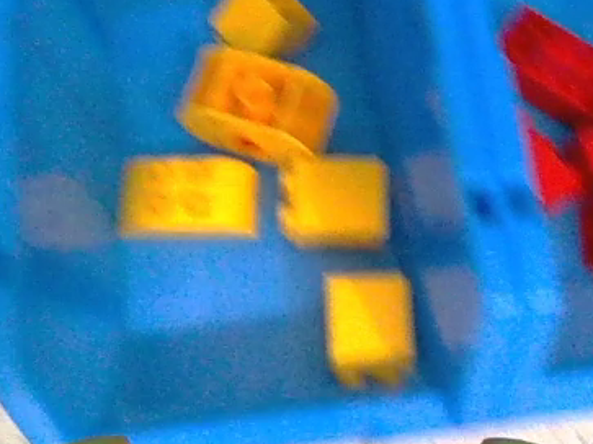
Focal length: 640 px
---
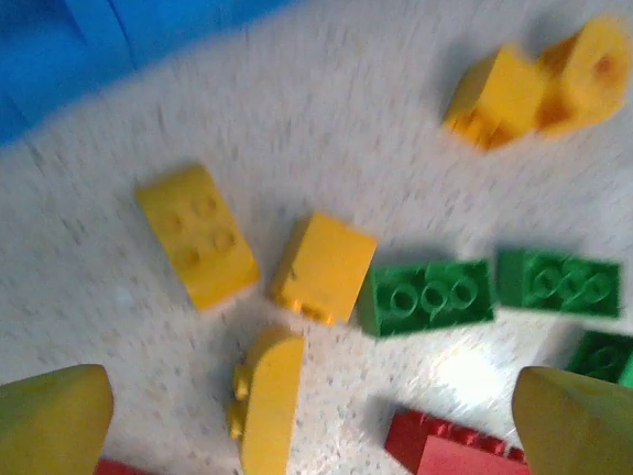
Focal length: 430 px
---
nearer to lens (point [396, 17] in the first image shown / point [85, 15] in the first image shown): point [396, 17] in the first image shown
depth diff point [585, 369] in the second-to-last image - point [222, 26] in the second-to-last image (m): -0.075
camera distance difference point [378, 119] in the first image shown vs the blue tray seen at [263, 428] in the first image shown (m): 0.083
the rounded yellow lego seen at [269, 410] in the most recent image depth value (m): 0.170
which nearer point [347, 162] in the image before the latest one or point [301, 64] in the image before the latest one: point [347, 162] in the image before the latest one
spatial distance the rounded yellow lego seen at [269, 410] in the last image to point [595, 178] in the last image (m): 0.237
